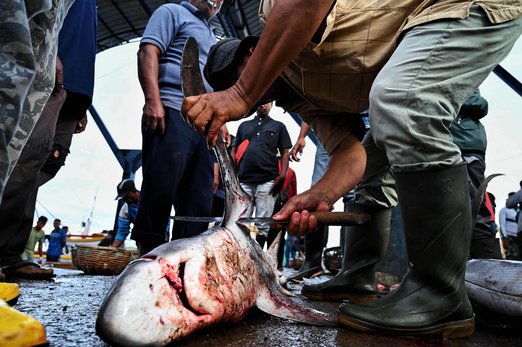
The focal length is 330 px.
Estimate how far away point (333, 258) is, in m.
4.42
